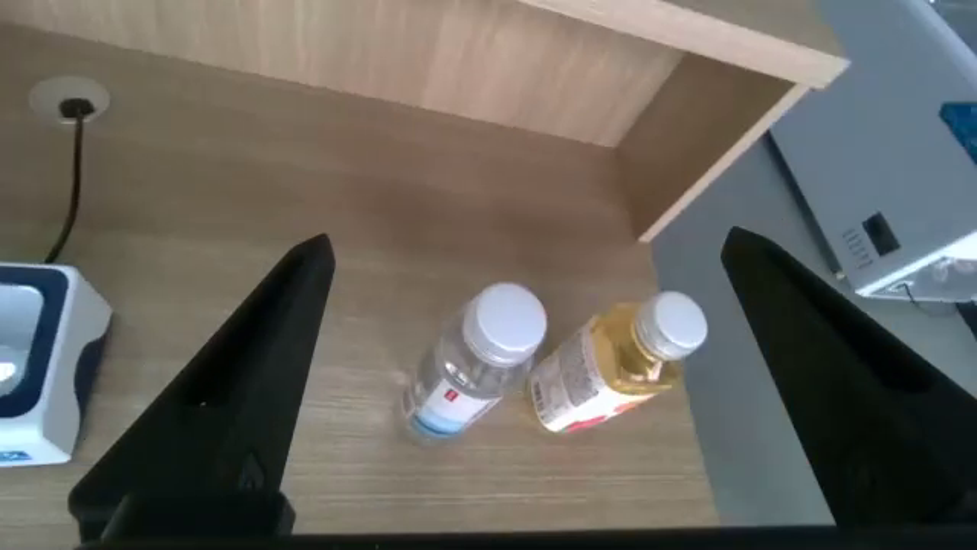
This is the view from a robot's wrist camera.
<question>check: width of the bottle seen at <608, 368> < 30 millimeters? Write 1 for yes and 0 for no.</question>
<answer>0</answer>
